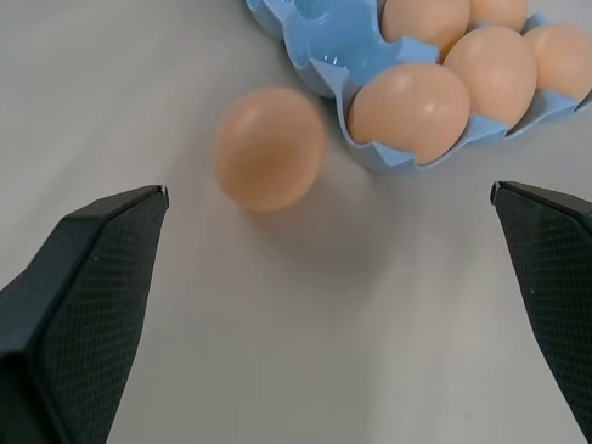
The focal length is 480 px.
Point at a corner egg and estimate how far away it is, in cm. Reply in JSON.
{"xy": [269, 146], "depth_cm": 16.0}
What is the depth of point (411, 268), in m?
0.17
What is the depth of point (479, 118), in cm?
19.5
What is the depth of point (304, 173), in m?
0.17
